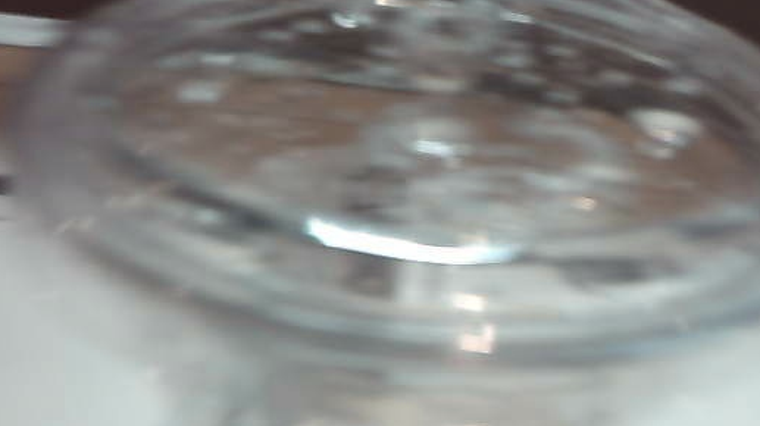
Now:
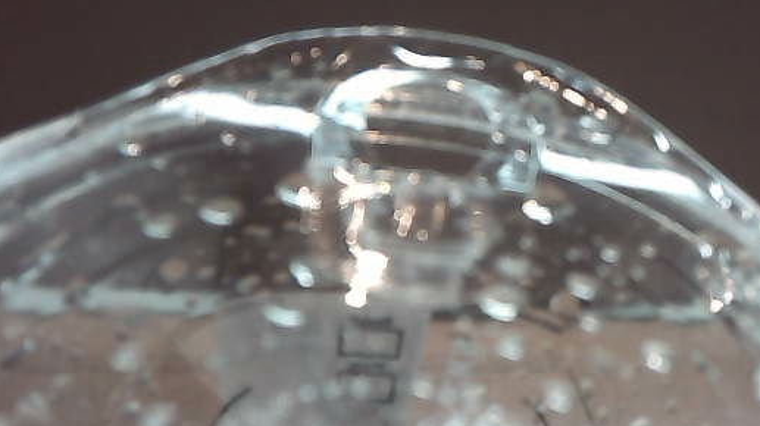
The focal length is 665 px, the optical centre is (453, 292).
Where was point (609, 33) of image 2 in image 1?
out of view
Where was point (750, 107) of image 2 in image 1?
out of view
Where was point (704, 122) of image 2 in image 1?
out of view
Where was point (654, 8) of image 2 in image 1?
out of view
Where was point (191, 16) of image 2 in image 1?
out of view
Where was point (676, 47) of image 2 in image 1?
out of view
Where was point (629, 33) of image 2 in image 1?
out of view
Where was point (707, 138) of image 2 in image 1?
out of view
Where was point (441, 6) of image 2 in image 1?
out of view
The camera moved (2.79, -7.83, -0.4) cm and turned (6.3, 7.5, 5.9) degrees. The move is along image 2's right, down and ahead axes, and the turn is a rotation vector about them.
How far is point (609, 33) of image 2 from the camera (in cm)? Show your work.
Match in image 1: out of view, so can't triangulate
Depth by eye ≈ 31.0 cm
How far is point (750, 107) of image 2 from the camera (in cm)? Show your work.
Match in image 1: out of view, so can't triangulate
Depth by eye ≈ 34.2 cm
